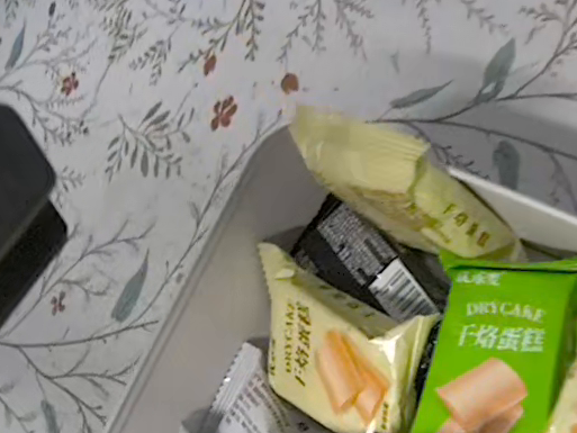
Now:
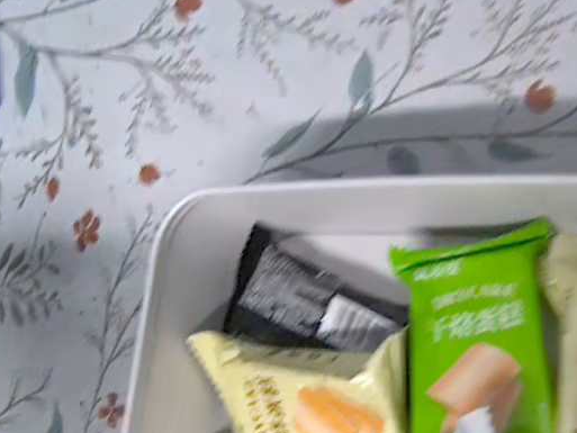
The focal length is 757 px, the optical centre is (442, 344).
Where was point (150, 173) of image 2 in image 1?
[290, 82]
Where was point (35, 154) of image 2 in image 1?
[206, 29]
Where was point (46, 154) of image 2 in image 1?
[215, 32]
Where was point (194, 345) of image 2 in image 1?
[262, 252]
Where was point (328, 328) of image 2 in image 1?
[380, 286]
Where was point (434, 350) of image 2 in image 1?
[455, 352]
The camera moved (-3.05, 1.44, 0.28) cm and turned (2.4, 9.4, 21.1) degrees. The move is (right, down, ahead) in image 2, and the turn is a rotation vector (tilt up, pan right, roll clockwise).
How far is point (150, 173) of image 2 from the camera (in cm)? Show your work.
Same point in image 1: (290, 82)
Lens distortion: small, but non-square pixels can throw off triangulation
Depth ≈ 34.0 cm
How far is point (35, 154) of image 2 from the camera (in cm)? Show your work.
Same point in image 1: (206, 29)
Lens distortion: small, but non-square pixels can throw off triangulation
Depth ≈ 37.0 cm
